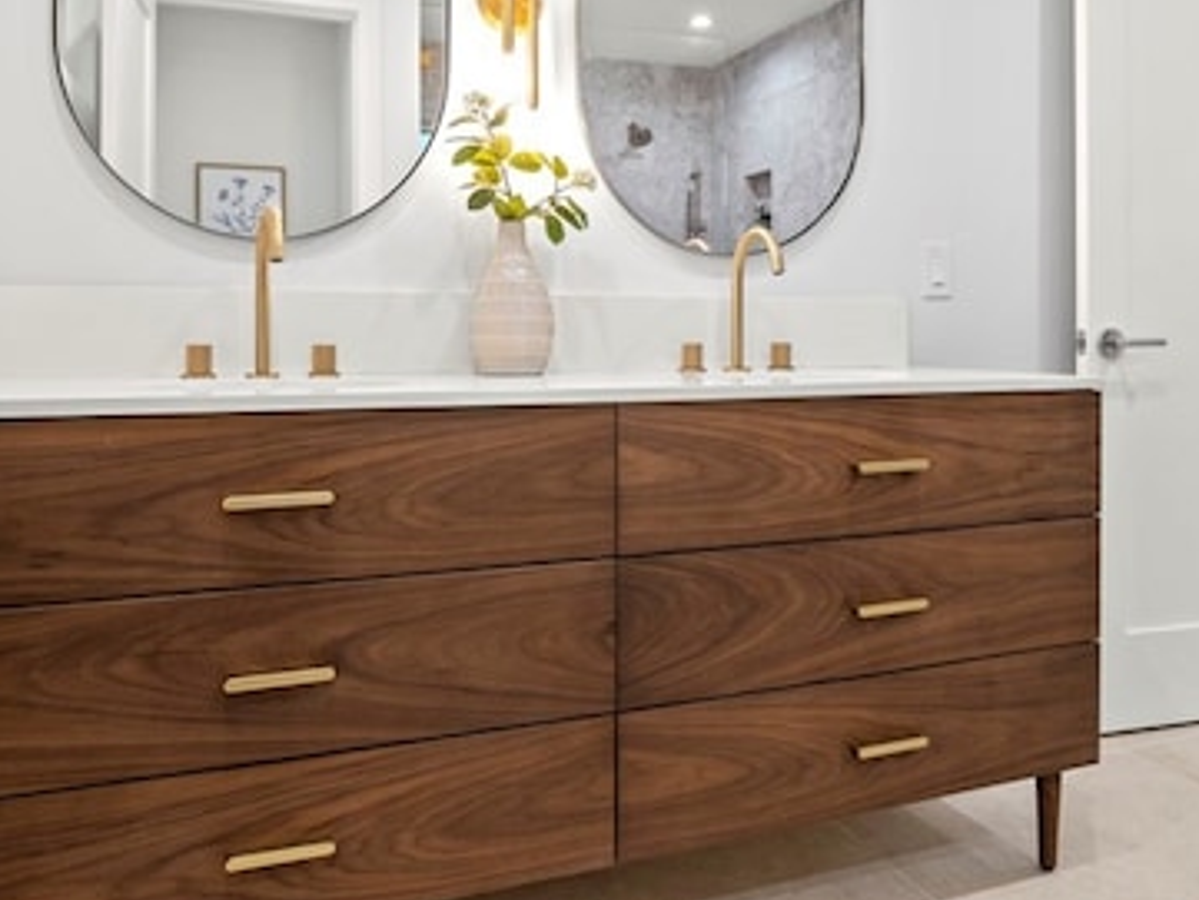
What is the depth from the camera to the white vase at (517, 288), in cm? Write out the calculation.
Edges: (512, 218), (511, 377)
True size parallel to the image plane ≈ 28.1 cm
Size in pixels = √((512 - 511)² + (377 - 218)²) = 159 px
Focal length ≈ 1080 px
Depth = focal length × true size / size in pixels = 1080 × 28.1 / 159 = 190.9 cm
